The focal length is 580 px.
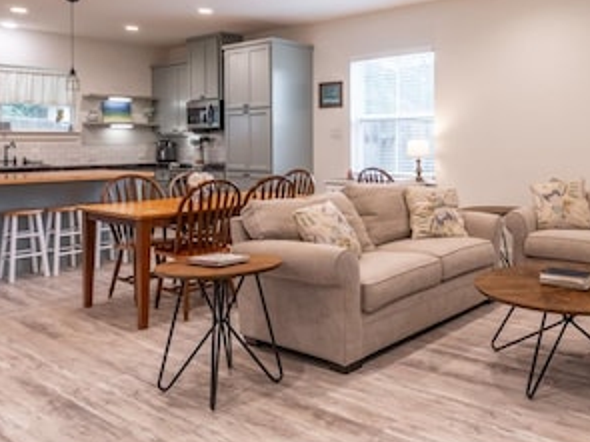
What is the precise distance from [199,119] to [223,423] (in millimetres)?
5702

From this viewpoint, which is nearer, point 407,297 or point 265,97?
point 407,297

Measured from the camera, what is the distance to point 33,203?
19.7ft

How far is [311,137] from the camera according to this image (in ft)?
23.7

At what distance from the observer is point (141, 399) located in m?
3.04

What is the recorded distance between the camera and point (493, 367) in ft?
9.94

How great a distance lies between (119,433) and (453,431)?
139 cm

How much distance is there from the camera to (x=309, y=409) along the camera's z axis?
2.77 metres

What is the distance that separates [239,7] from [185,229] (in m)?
3.17

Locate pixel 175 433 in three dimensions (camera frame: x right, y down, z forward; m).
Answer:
(-0.46, 0.86, 2.66)

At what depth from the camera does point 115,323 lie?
170 inches

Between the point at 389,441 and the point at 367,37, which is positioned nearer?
the point at 389,441

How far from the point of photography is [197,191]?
13.6 ft

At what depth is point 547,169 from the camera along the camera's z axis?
5.02 metres

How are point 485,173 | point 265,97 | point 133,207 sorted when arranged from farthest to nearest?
point 265,97, point 485,173, point 133,207

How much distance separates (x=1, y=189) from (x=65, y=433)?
144 inches

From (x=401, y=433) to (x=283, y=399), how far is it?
25.4 inches

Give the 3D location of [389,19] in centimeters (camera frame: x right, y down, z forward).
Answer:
(104, -224, 616)

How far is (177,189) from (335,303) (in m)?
3.11

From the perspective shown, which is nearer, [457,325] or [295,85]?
[457,325]

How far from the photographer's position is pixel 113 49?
8.70 metres

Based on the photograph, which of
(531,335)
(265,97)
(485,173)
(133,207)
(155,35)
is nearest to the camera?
(531,335)

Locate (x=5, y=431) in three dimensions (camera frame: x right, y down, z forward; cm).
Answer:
(-117, 86, 284)
